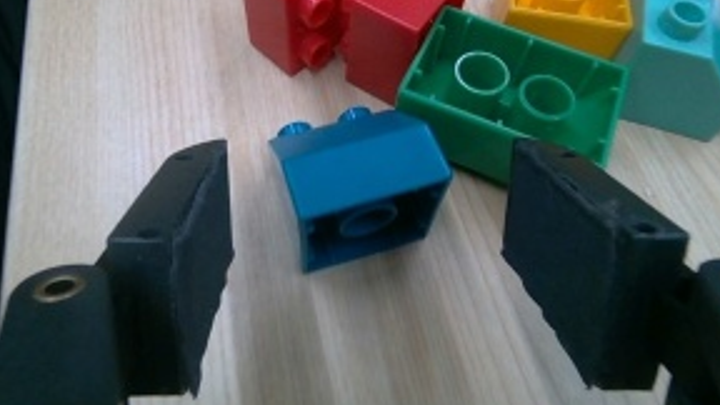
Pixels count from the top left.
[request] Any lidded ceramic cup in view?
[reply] No.
[request] Point to a blue brick.
[reply] (363, 183)
